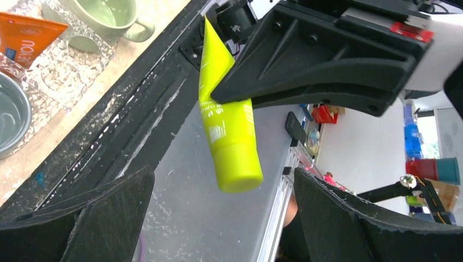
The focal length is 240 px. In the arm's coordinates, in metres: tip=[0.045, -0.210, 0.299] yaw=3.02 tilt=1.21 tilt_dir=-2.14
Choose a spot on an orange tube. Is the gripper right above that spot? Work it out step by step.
Orange tube: pixel (29, 34)
Going straight down, the gripper lands at: (223, 170)
Gap right in the image ≈ -0.085 m
Gap up in the image ≈ 0.123 m
Image right, in the arm's axes = (cos(yaw), sin(yaw)) = (cos(3.02), sin(3.02)) = (-0.993, 0.121)
Image up, in the arm's axes = (-sin(yaw), cos(yaw)) = (-0.121, -0.993)
Move = gap right × image right + gap up × image up = -0.085 × (-0.993, 0.121) + 0.123 × (-0.121, -0.993) = (0.070, -0.132) m
Goal = tip + move = (0.045, -0.210) + (0.070, -0.132) = (0.115, -0.342) m
Length of the move = √(0.070² + (-0.132)²) = 0.149 m
Lined up (within 0.02 m)? 0.149 ≥ 0.02, so no
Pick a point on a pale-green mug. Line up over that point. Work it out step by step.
Pale-green mug: pixel (110, 16)
Going straight down, the gripper lands at: (223, 170)
Gap right in the image ≈ 0.017 m, after correcting for the viewing angle (in raw pixels, the point is left of the landing spot)
Gap up in the image ≈ 0.249 m
Image right, in the arm's axes = (cos(yaw), sin(yaw)) = (cos(3.02), sin(3.02)) = (-0.993, 0.121)
Image up, in the arm's axes = (-sin(yaw), cos(yaw)) = (-0.121, -0.993)
Move = gap right × image right + gap up × image up = 0.017 × (-0.993, 0.121) + 0.249 × (-0.121, -0.993) = (-0.047, -0.245) m
Goal = tip + move = (0.045, -0.210) + (-0.047, -0.245) = (-0.002, -0.455) m
Length of the move = √((-0.047)² + (-0.245)²) = 0.249 m
Lined up already (within 0.02 m)? 0.249 ≥ 0.02, so no
